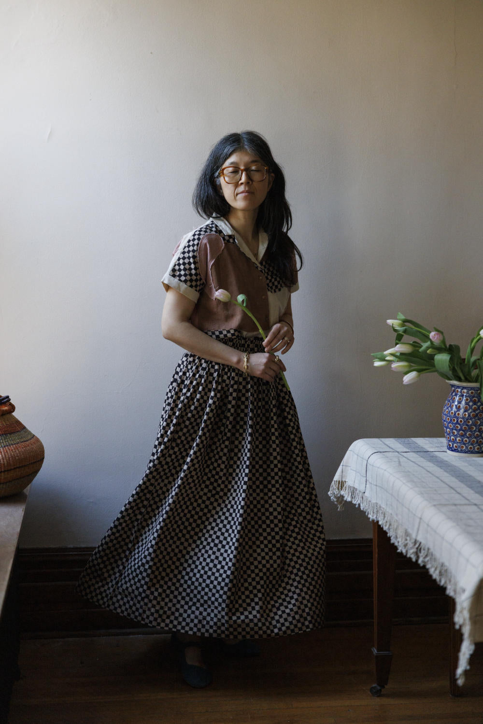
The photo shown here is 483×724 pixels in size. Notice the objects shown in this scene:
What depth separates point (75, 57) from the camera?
78.5 inches

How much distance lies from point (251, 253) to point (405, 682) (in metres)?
1.34

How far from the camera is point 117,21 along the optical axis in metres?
2.00

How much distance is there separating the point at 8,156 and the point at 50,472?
106cm

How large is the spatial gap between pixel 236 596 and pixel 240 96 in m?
1.58

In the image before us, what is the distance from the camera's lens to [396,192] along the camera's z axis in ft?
7.03

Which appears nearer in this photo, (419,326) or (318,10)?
(419,326)

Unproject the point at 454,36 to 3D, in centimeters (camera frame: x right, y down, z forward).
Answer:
(74, -113, 211)

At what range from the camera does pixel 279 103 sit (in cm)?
207

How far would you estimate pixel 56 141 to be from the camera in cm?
201

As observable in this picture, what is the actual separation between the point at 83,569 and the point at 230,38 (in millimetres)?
1794

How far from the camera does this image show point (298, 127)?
2.08 meters

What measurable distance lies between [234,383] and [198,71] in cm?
107

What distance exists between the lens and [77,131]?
201 cm

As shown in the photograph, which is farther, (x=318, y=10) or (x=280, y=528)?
(x=318, y=10)

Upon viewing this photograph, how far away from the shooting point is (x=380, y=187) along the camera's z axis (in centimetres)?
213

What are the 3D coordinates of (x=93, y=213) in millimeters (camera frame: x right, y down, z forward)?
(-493, -496, 2037)

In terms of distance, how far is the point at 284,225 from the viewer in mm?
2057

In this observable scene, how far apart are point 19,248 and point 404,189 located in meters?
1.34

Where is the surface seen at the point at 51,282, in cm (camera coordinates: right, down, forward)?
(-64, -27, 204)

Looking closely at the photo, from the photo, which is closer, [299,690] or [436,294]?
[299,690]
